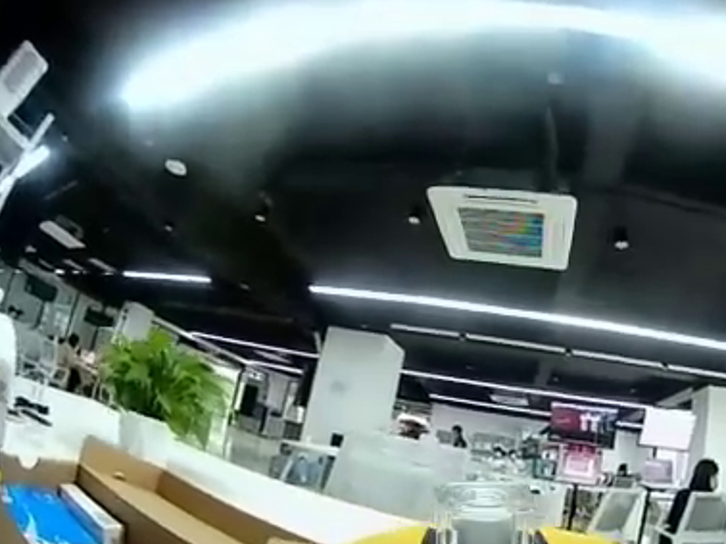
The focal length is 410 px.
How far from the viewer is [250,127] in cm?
274.2

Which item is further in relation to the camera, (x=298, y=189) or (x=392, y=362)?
(x=392, y=362)

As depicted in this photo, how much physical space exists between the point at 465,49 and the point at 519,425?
4.128m

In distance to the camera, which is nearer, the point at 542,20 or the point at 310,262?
the point at 542,20

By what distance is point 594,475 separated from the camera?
8.541 ft

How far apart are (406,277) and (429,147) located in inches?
70.09

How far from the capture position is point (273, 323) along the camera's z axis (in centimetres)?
546.3

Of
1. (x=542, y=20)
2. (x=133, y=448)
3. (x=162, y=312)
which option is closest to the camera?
(x=133, y=448)

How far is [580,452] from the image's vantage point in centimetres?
276.4

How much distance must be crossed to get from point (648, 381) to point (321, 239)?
14.473ft

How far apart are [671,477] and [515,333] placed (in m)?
2.395

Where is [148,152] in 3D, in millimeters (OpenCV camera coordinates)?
(-2011, -1149, 3238)

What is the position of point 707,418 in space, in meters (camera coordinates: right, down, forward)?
(4.452, 1.779, 3.605)

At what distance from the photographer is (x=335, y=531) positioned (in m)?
0.720

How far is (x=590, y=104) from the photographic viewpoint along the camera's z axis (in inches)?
70.29

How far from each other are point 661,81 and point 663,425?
2744 mm

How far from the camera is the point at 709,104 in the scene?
1391mm

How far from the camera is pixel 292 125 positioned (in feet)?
8.689

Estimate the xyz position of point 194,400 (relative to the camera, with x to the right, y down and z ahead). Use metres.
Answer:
(-0.411, 0.274, 0.864)

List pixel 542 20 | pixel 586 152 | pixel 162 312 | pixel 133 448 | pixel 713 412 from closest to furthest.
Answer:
pixel 133 448 < pixel 542 20 < pixel 586 152 < pixel 713 412 < pixel 162 312

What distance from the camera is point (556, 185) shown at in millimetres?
2384

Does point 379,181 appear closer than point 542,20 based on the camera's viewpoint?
No

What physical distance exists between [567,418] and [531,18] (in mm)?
3046
